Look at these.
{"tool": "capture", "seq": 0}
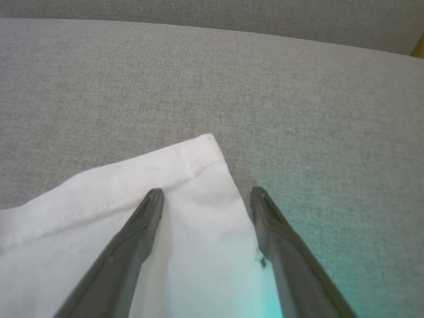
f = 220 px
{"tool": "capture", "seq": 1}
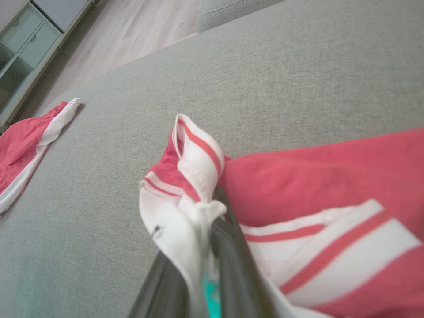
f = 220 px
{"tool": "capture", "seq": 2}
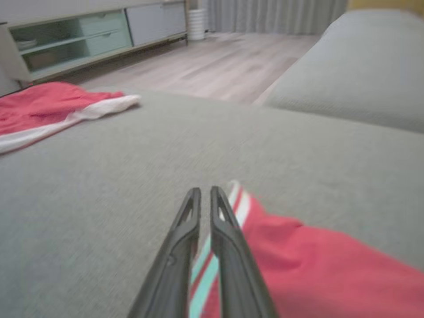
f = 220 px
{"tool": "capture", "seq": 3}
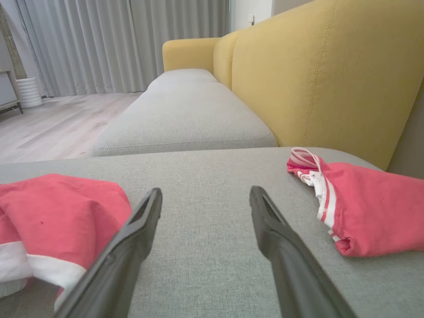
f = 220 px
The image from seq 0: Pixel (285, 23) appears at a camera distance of 24.7 cm.
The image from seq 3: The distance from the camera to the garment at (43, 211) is 16.4 cm.
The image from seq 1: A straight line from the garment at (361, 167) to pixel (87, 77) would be 186.9 cm long.
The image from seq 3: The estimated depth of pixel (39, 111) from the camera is 253.7 cm.
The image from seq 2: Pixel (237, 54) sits 235.6 cm from the camera.
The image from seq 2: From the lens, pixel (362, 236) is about 15.3 cm away.
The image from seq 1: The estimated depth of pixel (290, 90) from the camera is 20.0 cm.
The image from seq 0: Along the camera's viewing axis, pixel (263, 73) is 13.7 cm out.
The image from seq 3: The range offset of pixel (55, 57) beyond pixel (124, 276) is 315.8 cm.
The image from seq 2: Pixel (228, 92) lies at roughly 149.3 cm from the camera.
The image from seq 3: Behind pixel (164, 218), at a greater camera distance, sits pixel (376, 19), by 24.1 cm.
